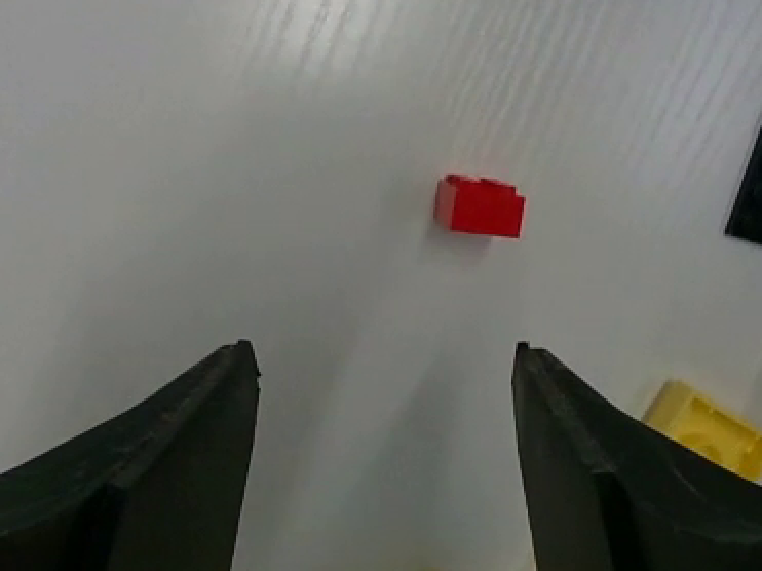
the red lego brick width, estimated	12 mm
